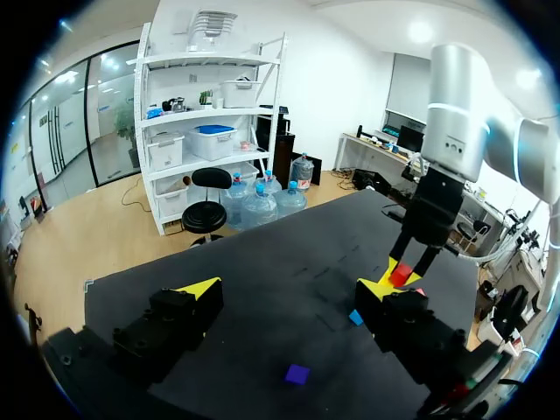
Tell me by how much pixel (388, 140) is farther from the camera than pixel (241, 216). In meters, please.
1.02
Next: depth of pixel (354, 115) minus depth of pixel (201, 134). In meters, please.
1.21
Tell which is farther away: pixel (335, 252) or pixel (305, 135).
pixel (305, 135)
